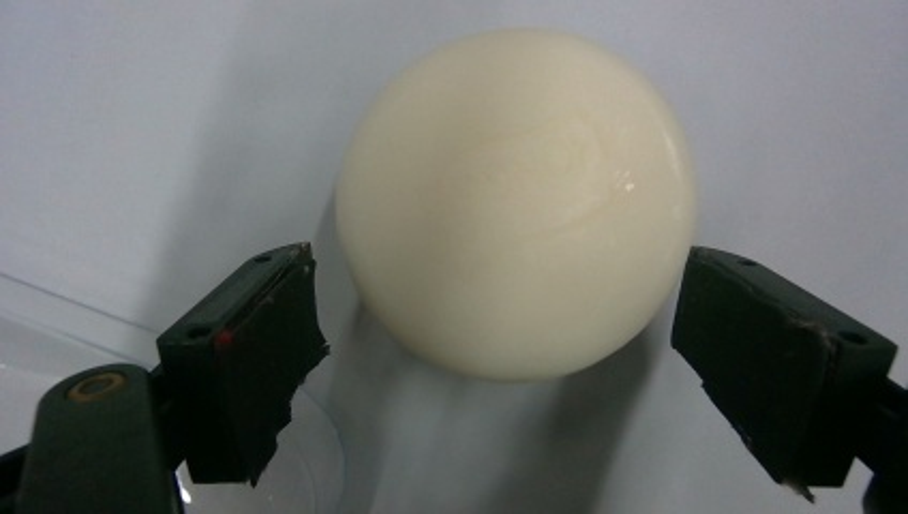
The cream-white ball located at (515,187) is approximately 6.2 centimeters in width.
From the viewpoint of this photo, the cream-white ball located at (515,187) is 7.9 centimeters away.
